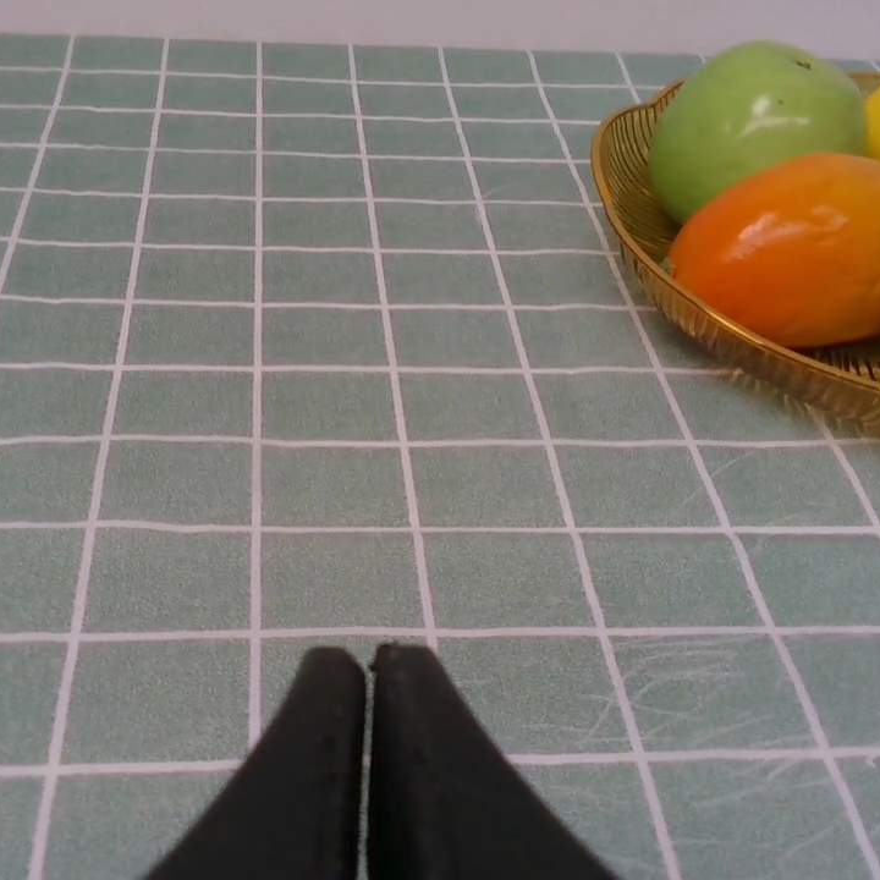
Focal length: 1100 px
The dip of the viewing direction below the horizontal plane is 41 deg.
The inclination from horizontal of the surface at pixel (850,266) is 71 deg.
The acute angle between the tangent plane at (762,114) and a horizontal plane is 50 deg.
